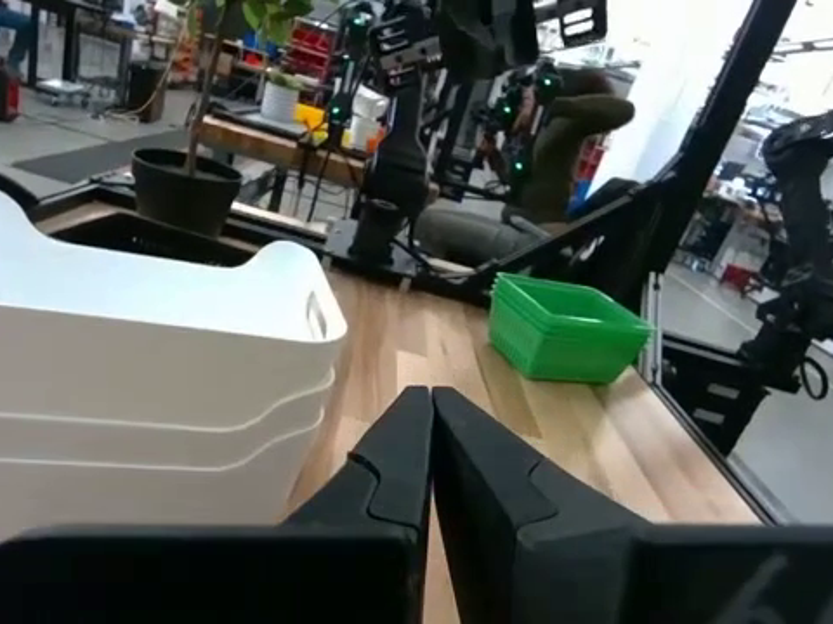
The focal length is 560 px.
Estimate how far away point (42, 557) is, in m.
0.033
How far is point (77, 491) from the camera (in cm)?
25.7
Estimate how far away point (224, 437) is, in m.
0.263
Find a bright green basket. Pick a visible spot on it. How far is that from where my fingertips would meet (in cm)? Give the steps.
Where the fingertips would meet: at (439, 415), depth ≈ 11.0 cm
Bright green basket: at (566, 326), depth ≈ 56.6 cm
Forward = object depth - fingertip depth = 56.6 - 11.0 = 45.6 cm
Right of the fingertips ≈ 17.1 cm
Down from the fingertips ≈ -0.9 cm
Total distance = √(forward² + right² + down²) = √(45.6² + 17.1² + (-0.9)²) = 48.7 cm
